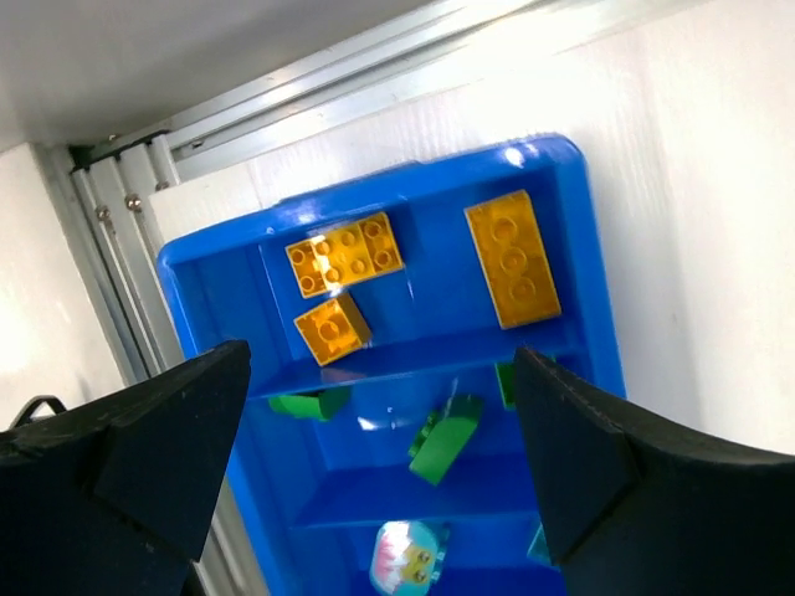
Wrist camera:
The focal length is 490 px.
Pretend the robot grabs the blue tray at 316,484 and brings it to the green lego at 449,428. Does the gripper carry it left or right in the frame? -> right
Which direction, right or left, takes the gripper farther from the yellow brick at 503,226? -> left
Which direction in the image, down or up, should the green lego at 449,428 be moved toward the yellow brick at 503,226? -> up
